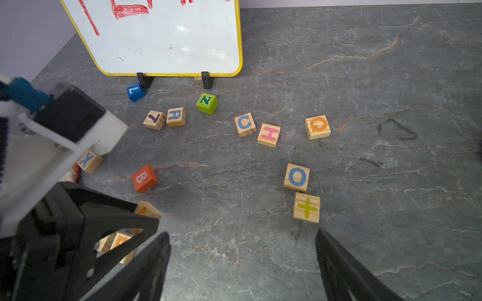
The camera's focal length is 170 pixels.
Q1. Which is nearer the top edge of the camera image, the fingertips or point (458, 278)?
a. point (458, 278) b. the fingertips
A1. b

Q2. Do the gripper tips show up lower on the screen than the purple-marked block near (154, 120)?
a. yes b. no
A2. a

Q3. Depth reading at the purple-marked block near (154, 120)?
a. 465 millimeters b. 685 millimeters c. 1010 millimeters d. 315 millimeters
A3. d

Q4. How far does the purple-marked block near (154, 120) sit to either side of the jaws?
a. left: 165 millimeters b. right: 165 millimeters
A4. a

